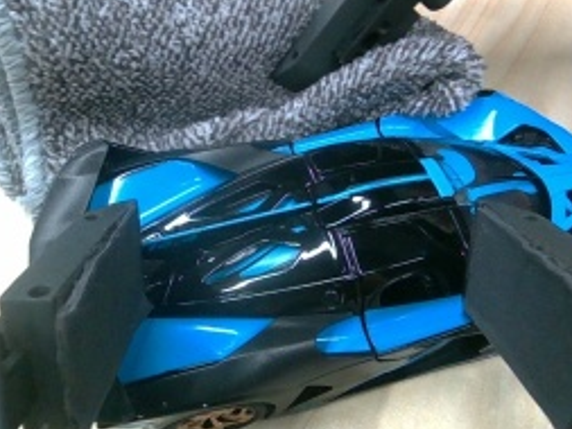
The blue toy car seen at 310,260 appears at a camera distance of 11 cm.
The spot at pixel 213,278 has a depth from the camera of 10 cm.
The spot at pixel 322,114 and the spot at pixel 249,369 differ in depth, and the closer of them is the spot at pixel 249,369.
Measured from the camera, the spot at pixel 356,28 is 13 cm away.
